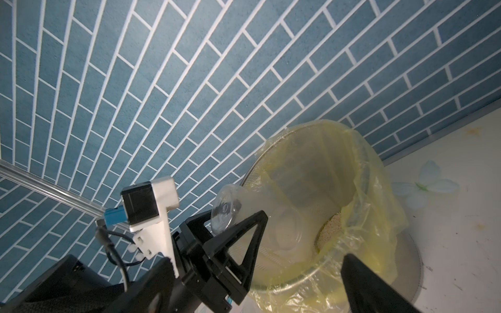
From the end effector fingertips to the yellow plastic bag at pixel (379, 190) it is 14 cm.
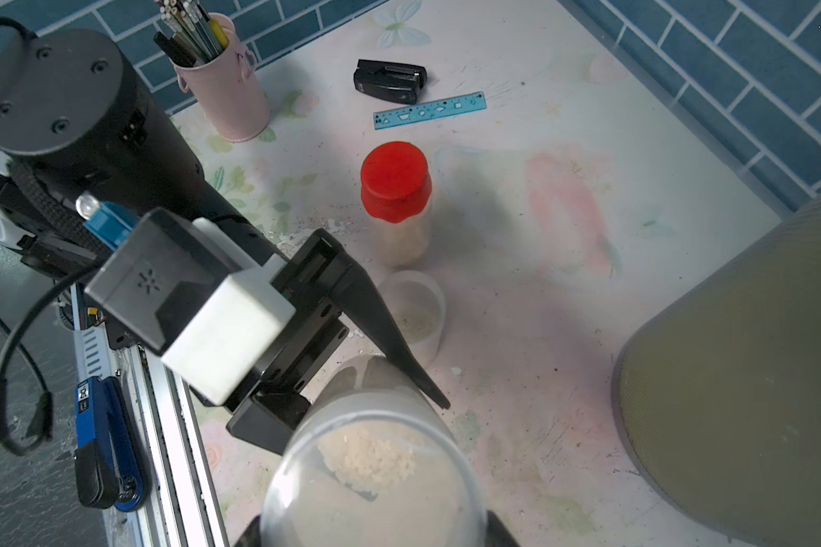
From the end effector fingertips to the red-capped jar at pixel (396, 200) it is 29 cm.
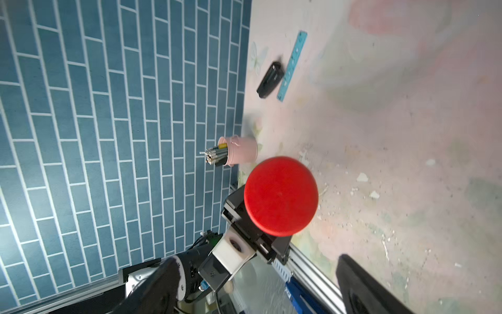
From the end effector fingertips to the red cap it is 6 cm.
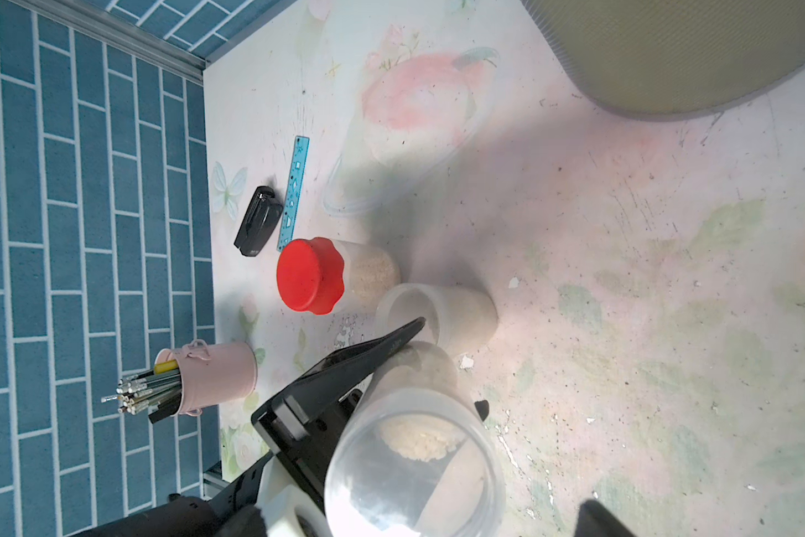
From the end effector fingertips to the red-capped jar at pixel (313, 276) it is 28 cm.
